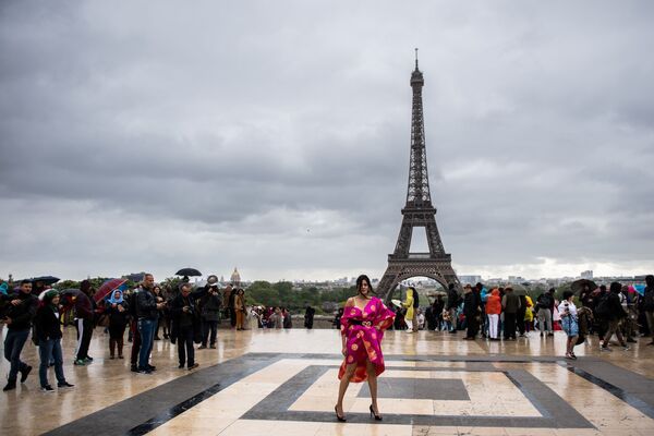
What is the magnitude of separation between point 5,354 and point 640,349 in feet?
47.8

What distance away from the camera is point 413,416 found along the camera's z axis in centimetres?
698

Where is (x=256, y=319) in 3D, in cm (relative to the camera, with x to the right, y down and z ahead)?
(-314, 456, 2394)

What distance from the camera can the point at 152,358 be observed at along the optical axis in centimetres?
1285

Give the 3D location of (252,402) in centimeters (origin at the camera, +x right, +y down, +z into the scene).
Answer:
(-110, 272, 789)

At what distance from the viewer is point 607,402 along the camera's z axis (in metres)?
7.81

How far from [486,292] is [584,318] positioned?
5.93m

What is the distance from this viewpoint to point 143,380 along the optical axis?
31.9ft

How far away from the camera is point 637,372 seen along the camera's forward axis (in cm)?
1041

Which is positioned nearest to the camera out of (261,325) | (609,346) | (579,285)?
(609,346)

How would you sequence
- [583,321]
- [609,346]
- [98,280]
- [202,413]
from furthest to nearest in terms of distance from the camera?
[98,280] → [609,346] → [583,321] → [202,413]

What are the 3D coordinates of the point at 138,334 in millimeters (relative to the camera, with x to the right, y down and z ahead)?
(-4077, 2517, 11609)

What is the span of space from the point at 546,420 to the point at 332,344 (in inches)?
351

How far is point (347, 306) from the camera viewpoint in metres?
7.02

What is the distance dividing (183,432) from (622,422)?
17.8 feet

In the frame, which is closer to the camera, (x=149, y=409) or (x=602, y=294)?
(x=149, y=409)

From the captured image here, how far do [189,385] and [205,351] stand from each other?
4.65 meters

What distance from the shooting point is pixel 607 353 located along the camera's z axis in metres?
13.3

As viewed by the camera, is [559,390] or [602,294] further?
[602,294]

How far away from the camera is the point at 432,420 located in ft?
22.4

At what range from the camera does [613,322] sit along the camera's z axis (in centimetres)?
1375

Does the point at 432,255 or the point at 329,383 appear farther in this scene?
the point at 432,255

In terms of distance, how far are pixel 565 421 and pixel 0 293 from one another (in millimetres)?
11479
